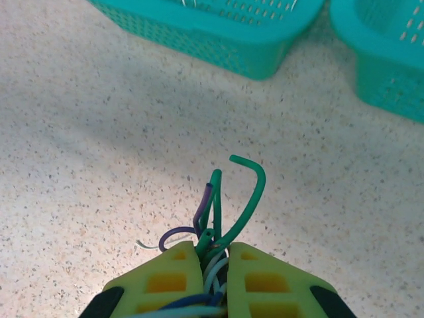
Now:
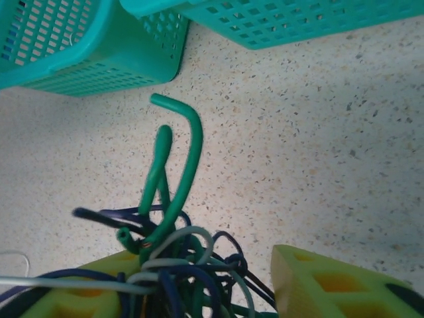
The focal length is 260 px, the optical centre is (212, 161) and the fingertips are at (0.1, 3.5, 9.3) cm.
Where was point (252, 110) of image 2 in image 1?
[340, 156]
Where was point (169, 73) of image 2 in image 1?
[262, 74]
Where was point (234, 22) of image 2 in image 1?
[397, 87]
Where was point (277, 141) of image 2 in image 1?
[357, 197]
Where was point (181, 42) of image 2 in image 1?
[286, 49]
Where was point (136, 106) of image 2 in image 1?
[204, 83]
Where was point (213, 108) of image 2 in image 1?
[300, 134]
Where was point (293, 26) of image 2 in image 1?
out of view
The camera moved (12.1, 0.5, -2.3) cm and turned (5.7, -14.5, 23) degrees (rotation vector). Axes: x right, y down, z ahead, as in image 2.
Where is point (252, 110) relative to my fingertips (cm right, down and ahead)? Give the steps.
Match in image 1: (340, 156)
Lens distortion: small
Corrected for the turn = (340, 156) rotated by (-5.7, 14.5, -23) degrees = (423, 110)
Shift in x = 423 - 252 = 171 px
Pixels from centre = 423 - 212 = 211 px
Depth = (focal length × move right - pixels from centre × move ahead) / shift = (260 × 12.1 - 211 × (-2.3)) / 171 = (3146 - (-485.3)) / 171 = 3631.3 / 171 = 21.2 cm
Right of the camera = (x - centre x) × depth / focal length = (252 - 212) × 21.2 / 260 = 3.3 cm
Down from the camera = (y - centre y) × depth / focal length = (110 - 161) × 21.2 / 260 = -4.2 cm
From the fingertips = (right, down, depth) - fingertips = (3.3, -4.2, 21.2) - (0.1, 3.5, 9.3) = (3.2, -7.7, 11.9) cm
Between the fingers? no
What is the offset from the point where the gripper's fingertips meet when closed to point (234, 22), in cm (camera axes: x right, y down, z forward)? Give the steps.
Match in image 1: (397, 87)
Lens distortion: small
Corrected for the turn = (397, 87) rotated by (-5.7, 14.5, -23) degrees = (455, 8)
Shift in x = 455 - 234 = 221 px
Pixels from centre = 455 - 212 = 243 px
Depth = (focal length × move right - pixels from centre × move ahead) / shift = (260 × 12.1 - 243 × (-2.3)) / 221 = (3146 - (-558.9)) / 221 = 3704.9 / 221 = 16.8 cm
Right of the camera = (x - centre x) × depth / focal length = (234 - 212) × 16.8 / 260 = 1.4 cm
Down from the camera = (y - centre y) × depth / focal length = (22 - 161) × 16.8 / 260 = -9.0 cm
From the fingertips = (right, down, depth) - fingertips = (1.4, -9.0, 16.8) - (0.1, 3.5, 9.3) = (1.3, -12.5, 7.5) cm
Between the fingers? no
